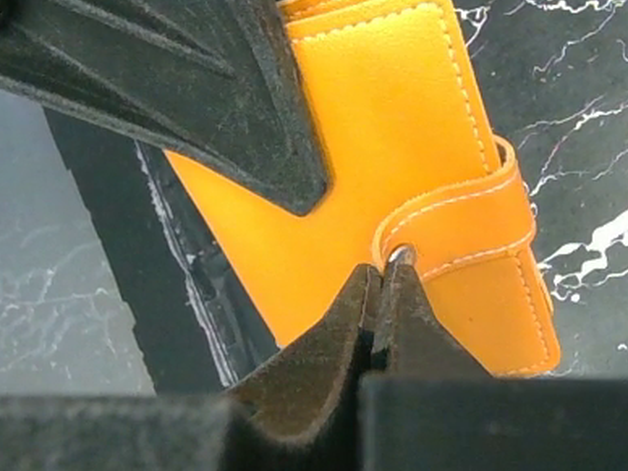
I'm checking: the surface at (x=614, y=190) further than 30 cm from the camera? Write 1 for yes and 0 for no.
1

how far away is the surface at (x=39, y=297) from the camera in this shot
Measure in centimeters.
53.2 cm from the camera.

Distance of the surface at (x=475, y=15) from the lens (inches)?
About 15.8 in.

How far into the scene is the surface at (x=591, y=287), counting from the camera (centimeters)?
The camera is 36.6 cm from the surface at (x=591, y=287).

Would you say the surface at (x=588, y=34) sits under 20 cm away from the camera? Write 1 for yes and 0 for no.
0

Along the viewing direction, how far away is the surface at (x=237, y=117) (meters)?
Around 0.146 m.

